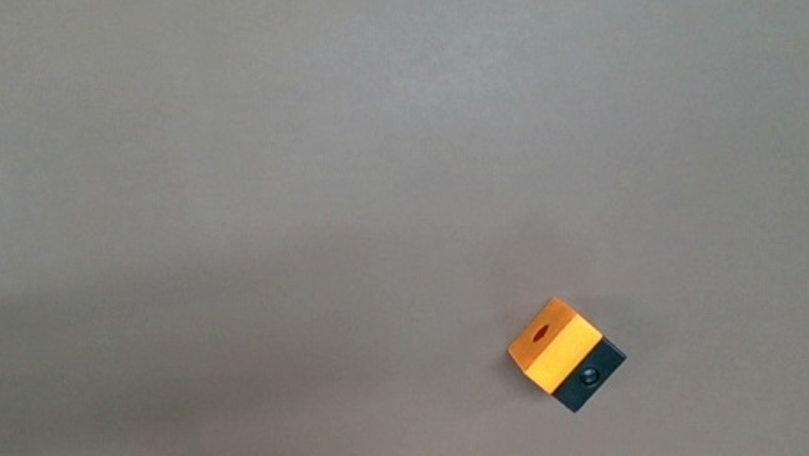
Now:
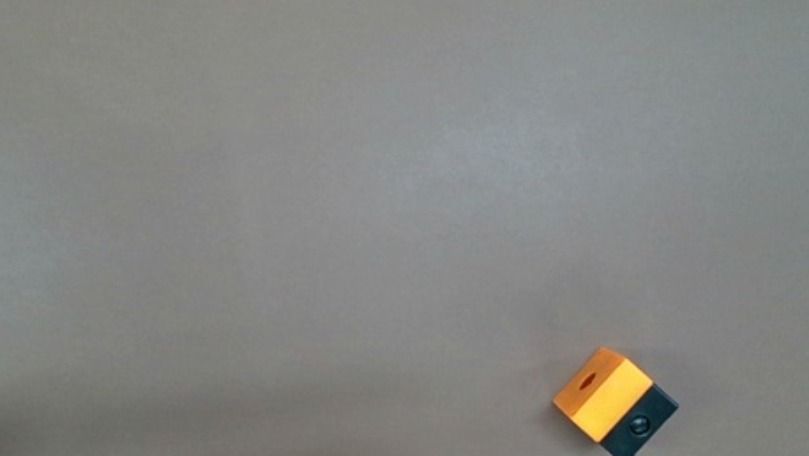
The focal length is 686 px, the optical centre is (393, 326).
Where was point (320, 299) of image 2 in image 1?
[275, 259]
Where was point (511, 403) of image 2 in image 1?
[467, 354]
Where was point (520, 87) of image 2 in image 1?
[471, 34]
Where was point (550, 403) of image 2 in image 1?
[505, 352]
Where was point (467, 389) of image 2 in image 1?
[424, 342]
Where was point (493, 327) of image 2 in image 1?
[449, 281]
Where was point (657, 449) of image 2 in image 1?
[607, 391]
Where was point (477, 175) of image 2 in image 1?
[429, 129]
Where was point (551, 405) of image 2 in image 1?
[506, 354]
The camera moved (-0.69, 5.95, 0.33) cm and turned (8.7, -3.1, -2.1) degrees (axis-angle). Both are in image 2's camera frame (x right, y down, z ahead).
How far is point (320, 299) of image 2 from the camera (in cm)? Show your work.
Same point in image 1: (275, 259)
Lens distortion: small
With the camera's turn undone = (275, 259) rotated by (-8.7, 3.1, 2.1) degrees = (314, 360)
Parallax in y = 360 - 299 = 61 px
Pixels from centre = 360 - 326 = 34 px
Depth = (focal length · move down - pixels from centre · move ahead) / parallax = (686 · 5.95 - 34 · 0.33) / 61 = (4081.7 - 11.22) / 61 = 4070.48 / 61 = 66.7 cm
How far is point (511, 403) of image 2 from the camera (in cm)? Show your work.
Same point in image 1: (467, 354)
Lens distortion: small
With the camera's turn undone = (467, 354) rotated by (-8.7, 3.1, 2.1) degrees = (504, 464)
Parallax in y = 464 - 403 = 61 px
Pixels from centre = 464 - 326 = 138 px
Depth = (focal length · move down - pixels from centre · move ahead) / parallax = (686 · 5.95 - 138 · 0.33) / 61 = (4081.7 - 45.54) / 61 = 4036.16 / 61 = 66.2 cm
